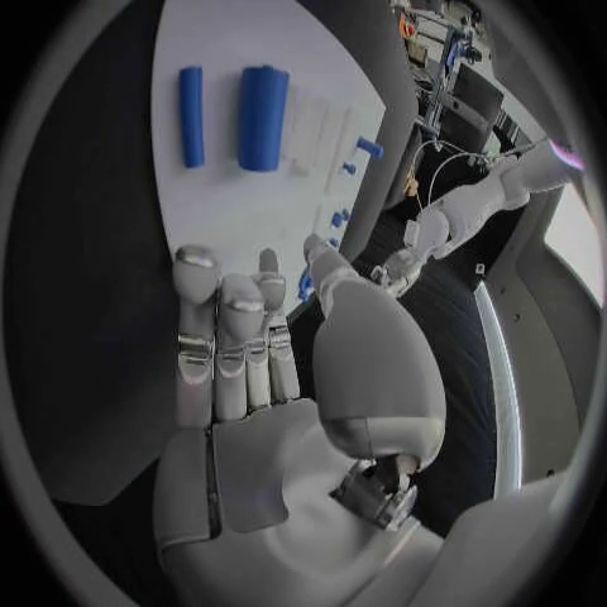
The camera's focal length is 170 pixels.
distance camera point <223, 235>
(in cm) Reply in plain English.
The z-distance from the camera to point <223, 235> is 14.2 centimeters.
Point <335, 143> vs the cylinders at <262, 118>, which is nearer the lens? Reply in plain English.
In the comparison between point <335, 143> and the cylinders at <262, 118>, the closer to the camera is the cylinders at <262, 118>.
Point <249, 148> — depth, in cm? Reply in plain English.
The camera is separated from point <249, 148> by 9.2 centimeters.
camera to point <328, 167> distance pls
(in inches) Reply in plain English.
Point <328, 167> sits 8.1 inches from the camera.
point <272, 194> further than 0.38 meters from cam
no
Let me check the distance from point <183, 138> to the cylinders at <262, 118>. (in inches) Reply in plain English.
As the crow flies, point <183, 138> to the cylinders at <262, 118> is 1.9 inches.
